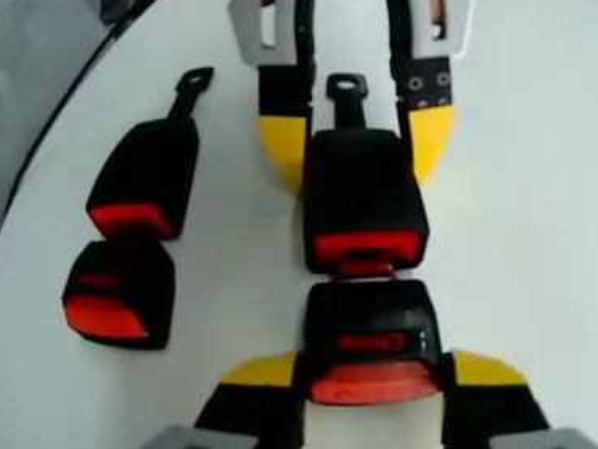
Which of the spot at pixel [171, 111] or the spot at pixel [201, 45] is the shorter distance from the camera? That's the spot at pixel [171, 111].
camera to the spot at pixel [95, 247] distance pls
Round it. Depth: 14 centimeters.
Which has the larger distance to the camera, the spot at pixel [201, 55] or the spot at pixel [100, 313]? That would be the spot at pixel [201, 55].
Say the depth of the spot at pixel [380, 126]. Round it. The camera is 20 centimeters from the spot at pixel [380, 126].
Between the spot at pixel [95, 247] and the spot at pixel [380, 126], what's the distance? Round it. Around 18 centimeters, point to point.
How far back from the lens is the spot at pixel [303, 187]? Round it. Maybe 16 centimeters.
